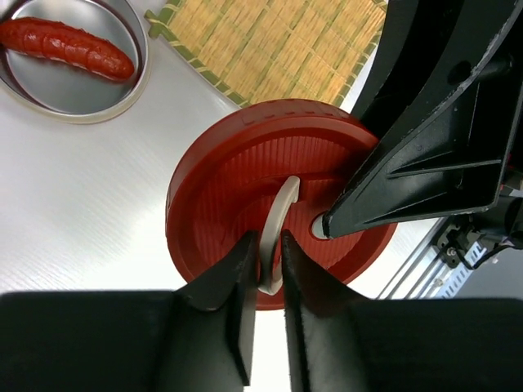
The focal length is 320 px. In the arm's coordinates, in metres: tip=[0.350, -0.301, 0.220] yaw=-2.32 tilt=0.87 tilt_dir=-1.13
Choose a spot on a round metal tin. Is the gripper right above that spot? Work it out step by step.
Round metal tin: pixel (123, 105)
Where the gripper would land: (192, 201)
Error right in the picture ≈ -0.062 m
Error up in the picture ≈ 0.084 m
Picture right, in the arm's axes = (cos(yaw), sin(yaw)) = (cos(-2.32), sin(-2.32)) = (-0.681, -0.732)
Picture up, in the arm's axes = (-sin(yaw), cos(yaw)) = (0.732, -0.681)
Move = error right · picture right + error up · picture up = -0.062 · (-0.681, -0.732) + 0.084 · (0.732, -0.681) = (0.104, -0.012) m
Goal = tip + move = (0.350, -0.301) + (0.104, -0.012) = (0.454, -0.313) m
Distance to move = √(0.104² + (-0.012)²) = 0.105 m
Lined up (within 0.02 m)? 0.105 ≥ 0.02, so no
